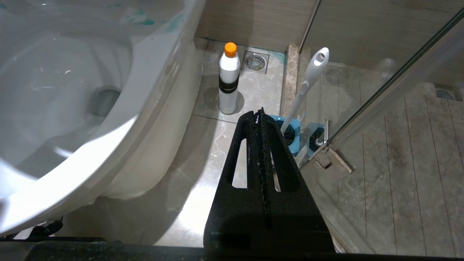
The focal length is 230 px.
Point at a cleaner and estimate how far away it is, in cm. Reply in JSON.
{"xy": [229, 78], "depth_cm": 64.7}
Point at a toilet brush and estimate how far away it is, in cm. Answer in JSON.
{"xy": [308, 82], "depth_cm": 41.4}
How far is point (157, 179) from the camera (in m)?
0.685
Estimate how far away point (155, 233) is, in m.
0.652
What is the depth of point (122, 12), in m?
0.438
